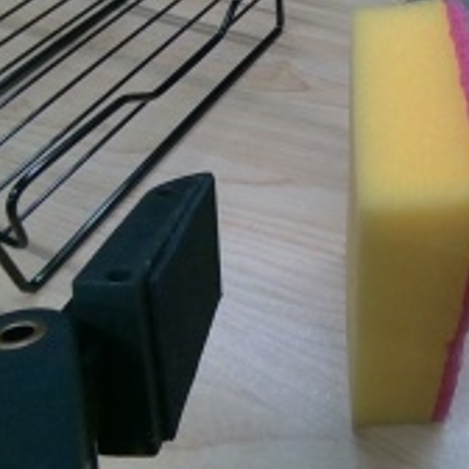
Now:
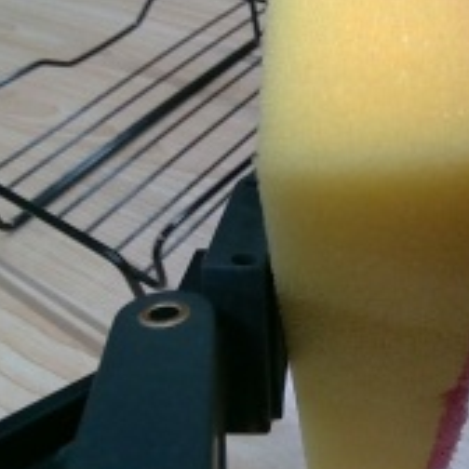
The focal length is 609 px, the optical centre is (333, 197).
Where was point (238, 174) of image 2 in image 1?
[115, 128]
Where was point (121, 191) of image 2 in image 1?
out of view
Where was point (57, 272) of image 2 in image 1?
out of view
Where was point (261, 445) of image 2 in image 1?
hidden
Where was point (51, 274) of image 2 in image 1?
out of view
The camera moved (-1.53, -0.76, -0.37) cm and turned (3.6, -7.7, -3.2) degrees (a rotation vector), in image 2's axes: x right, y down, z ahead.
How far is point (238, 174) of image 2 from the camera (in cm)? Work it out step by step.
In image 1: (115, 128)
Lens distortion: small
With the camera's turn undone = (115, 128) rotated by (-3.6, 7.7, 3.2) degrees = (207, 159)
Shift in x = 207 - 238 = -31 px
Pixels from centre = 207 - 333 = -126 px
Depth = (focal length * move right - pixels from centre * move ahead) / shift = (609 * (-1.53) - (-126) * (-0.37)) / (-31) = (-931.77 - 46.62) / (-31) = -978.39 / (-31) = 31.6 cm
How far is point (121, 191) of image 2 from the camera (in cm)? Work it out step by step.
In image 1: out of view, so can't triangulate
Estimated depth ≈ 30.9 cm
